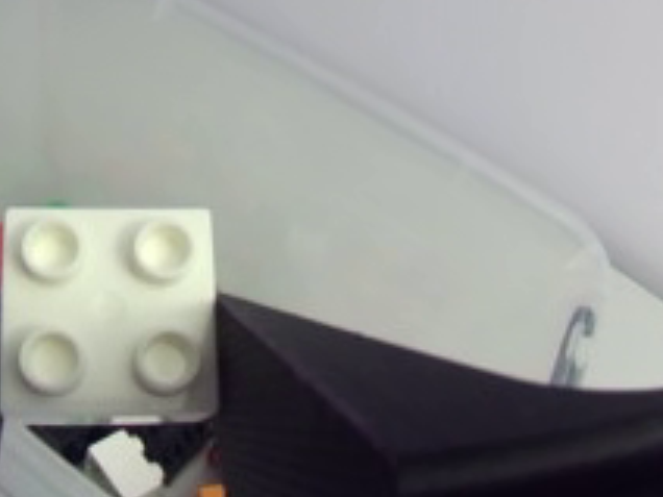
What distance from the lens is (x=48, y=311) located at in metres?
0.092

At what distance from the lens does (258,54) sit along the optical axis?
27.5cm

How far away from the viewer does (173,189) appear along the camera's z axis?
0.329m

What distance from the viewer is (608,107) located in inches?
19.06

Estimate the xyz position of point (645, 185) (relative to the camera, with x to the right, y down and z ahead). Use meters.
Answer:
(0.244, -0.036, 0.507)

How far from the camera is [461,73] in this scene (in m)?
0.520

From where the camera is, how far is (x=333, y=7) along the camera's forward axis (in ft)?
1.744

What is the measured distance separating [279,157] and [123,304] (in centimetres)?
20.6

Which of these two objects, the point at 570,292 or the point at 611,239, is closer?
the point at 570,292

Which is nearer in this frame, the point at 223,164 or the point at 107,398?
the point at 107,398

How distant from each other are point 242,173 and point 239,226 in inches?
1.15

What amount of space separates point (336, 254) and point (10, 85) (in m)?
0.171

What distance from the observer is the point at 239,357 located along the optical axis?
0.087 m

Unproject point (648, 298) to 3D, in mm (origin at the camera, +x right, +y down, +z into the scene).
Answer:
(257, 48, 532)

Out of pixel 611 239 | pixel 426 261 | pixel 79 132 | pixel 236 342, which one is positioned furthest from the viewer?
pixel 611 239

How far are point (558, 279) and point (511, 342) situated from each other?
1.40 inches

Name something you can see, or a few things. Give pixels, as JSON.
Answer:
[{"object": "clear plastic rectangular container", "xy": [398, 192]}]

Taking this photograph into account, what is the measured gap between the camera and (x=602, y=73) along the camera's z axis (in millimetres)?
471
